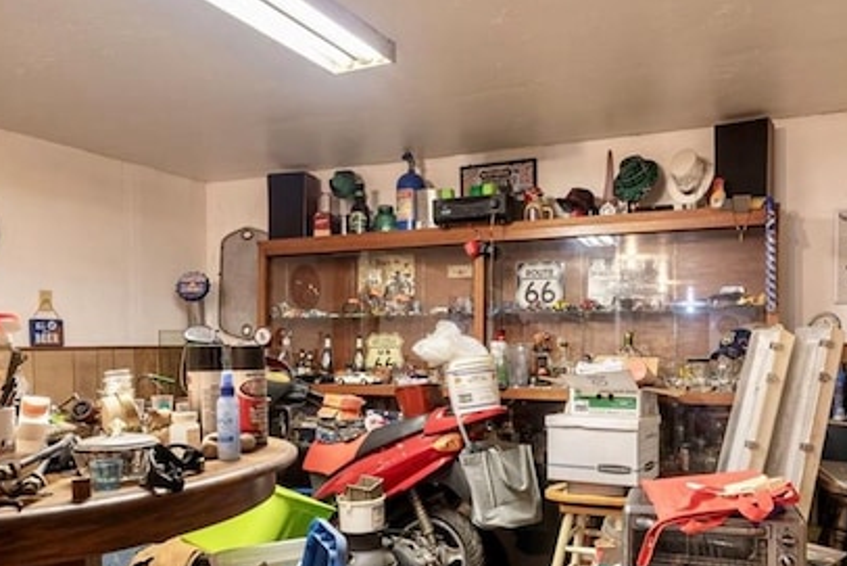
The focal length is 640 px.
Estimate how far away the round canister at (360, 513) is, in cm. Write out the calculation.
Edge pixels: (337, 515), (384, 515)
Real size ≈ 19.7 cm
Size in the image = 384 − 337 = 47 px
Distance from the camera = focal length × real size ÷ size in the image = 640 × 19.7 ÷ 47 = 268.3 cm
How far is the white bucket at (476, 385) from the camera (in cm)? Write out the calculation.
Edge pixels: (466, 357), (478, 412)
Real size ≈ 27.1 cm
Size in the image = √((478 − 466)² + (412 − 357)²) = 56 px
Distance from the camera = focal length × real size ÷ size in the image = 640 × 27.1 ÷ 56 = 309.7 cm
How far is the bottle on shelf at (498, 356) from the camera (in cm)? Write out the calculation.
Edge pixels: (500, 330), (502, 389)
Real size ≈ 33.5 cm
Size in the image = √((502 − 500)² + (389 − 330)²) = 59 px
Distance from the camera = focal length × real size ÷ size in the image = 640 × 33.5 ÷ 59 = 363.4 cm
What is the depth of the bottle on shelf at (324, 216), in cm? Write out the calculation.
Edge pixels: (324, 191), (322, 236)
Real size ≈ 29.6 cm
Size in the image = √((324 − 322)² + (236 − 191)²) = 45 px
Distance from the camera = focal length × real size ÷ size in the image = 640 × 29.6 ÷ 45 = 421.0 cm
